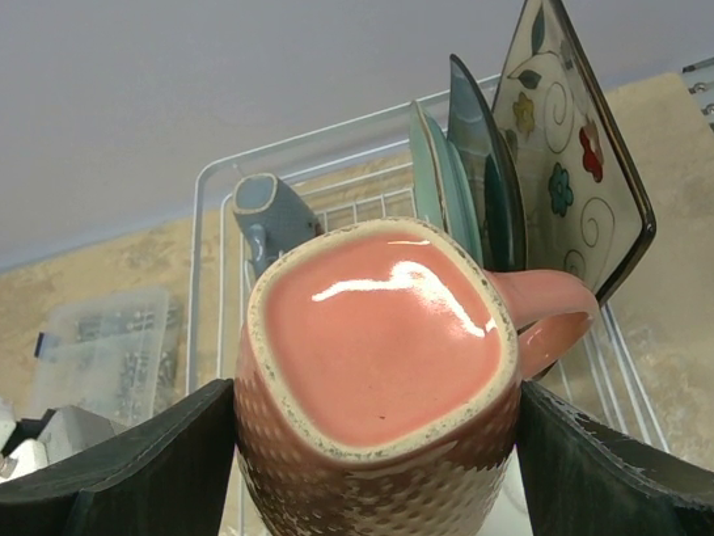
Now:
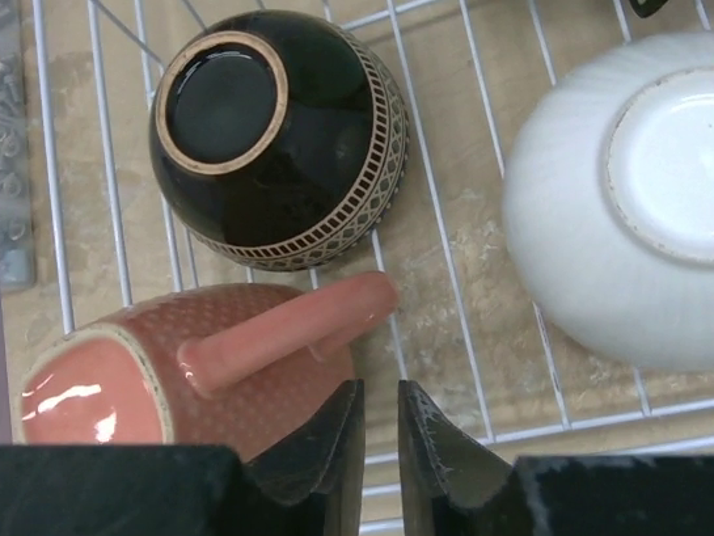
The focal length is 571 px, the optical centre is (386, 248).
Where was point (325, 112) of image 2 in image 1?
hidden
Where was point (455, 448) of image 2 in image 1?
on the gripper
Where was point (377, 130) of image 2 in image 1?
hidden
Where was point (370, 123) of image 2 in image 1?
hidden
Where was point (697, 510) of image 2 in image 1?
on the gripper
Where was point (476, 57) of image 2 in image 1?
hidden
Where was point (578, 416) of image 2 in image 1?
out of view
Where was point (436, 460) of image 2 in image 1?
on the gripper
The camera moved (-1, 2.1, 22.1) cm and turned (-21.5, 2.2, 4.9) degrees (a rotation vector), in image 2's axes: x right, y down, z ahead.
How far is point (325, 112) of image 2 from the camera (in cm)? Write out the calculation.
Match in image 1: hidden, so can't triangulate
Estimated depth ≈ 20.4 cm
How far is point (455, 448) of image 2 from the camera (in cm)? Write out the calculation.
Match in image 1: it moves with the camera, so can't triangulate
Estimated depth ≈ 9.1 cm
